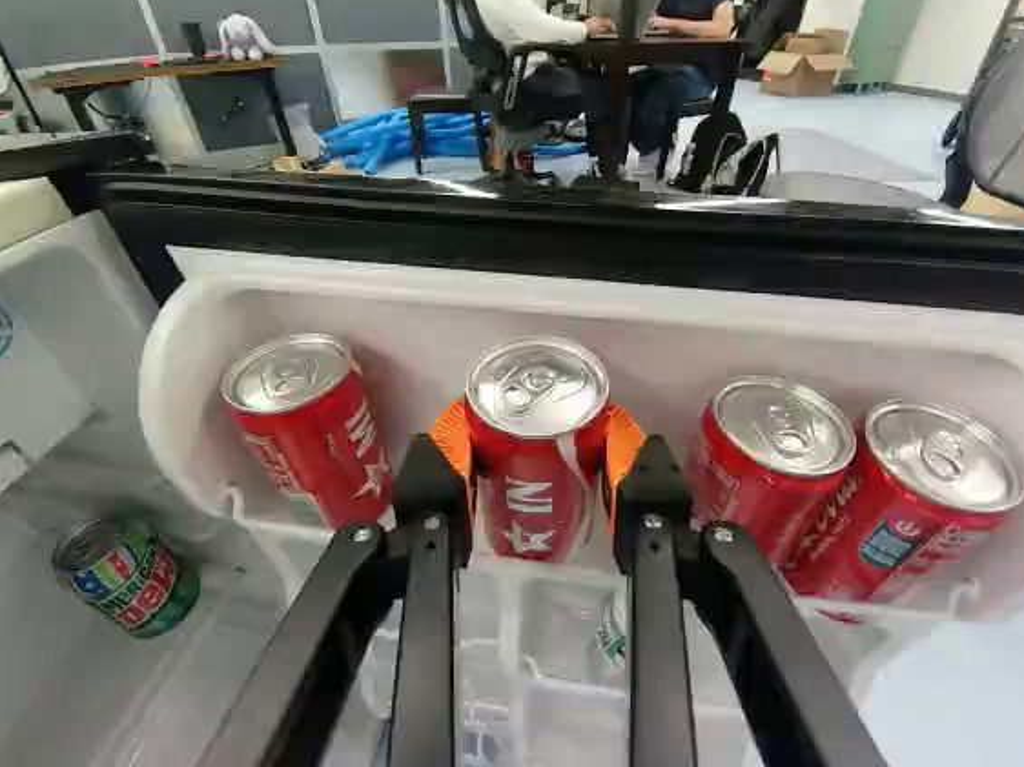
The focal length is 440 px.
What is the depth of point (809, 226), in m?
0.175
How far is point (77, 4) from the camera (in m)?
2.098
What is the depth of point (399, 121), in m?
3.051
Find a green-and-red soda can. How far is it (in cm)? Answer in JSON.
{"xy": [128, 578], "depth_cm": 34.7}
